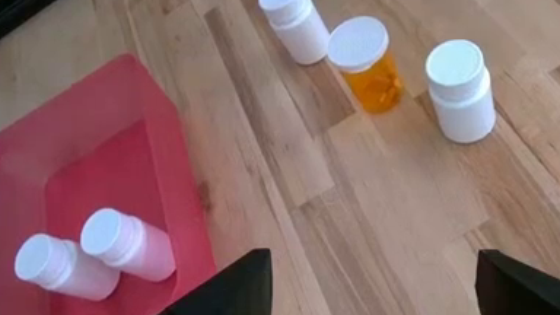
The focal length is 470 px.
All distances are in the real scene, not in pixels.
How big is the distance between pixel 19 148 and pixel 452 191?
1.367 ft

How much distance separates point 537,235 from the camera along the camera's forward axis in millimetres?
282

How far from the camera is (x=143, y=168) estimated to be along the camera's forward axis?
1.557ft

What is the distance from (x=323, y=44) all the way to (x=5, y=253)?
337 millimetres

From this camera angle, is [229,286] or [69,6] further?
[69,6]

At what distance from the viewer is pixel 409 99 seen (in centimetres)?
37.4

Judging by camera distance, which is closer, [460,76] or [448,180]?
[460,76]

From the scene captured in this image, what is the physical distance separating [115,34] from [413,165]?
1.397 feet

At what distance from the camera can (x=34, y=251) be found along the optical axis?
0.376 metres

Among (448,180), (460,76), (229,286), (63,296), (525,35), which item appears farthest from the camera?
(63,296)

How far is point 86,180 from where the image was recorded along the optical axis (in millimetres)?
505

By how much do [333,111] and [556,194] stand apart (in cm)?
18.7

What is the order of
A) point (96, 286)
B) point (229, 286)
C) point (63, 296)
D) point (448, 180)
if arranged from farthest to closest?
1. point (63, 296)
2. point (96, 286)
3. point (448, 180)
4. point (229, 286)

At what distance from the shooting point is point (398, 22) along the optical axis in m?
0.416

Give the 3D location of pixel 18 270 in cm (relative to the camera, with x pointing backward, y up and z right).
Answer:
(-37.5, -8.6, -19.5)

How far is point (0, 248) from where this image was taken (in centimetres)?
44.3

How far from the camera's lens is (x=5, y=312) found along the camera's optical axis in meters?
0.407

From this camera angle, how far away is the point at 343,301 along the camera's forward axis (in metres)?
0.322

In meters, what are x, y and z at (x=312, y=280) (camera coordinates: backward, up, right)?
(-0.339, -0.090, 0.025)

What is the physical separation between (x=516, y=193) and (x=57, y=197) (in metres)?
0.440

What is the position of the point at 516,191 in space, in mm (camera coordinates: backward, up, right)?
(-301, -23, 160)

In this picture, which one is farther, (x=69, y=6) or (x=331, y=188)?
(x=69, y=6)

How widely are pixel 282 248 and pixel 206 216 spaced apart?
3.24 inches
